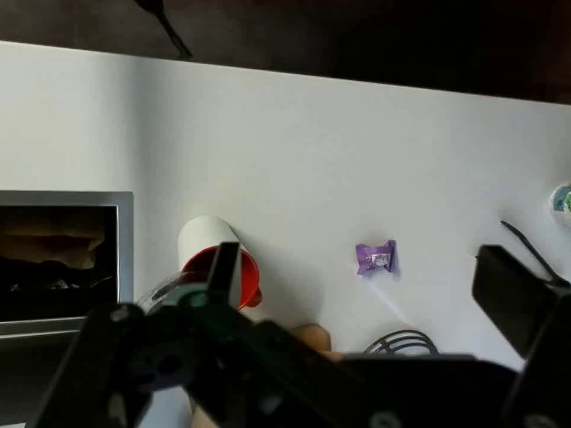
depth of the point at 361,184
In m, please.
0.614m

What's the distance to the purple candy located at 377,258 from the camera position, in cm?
66.0cm

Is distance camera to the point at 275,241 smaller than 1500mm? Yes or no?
Yes

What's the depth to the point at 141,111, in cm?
49.7cm

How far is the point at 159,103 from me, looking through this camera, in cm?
49.9cm

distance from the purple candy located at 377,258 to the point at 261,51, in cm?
96.9cm

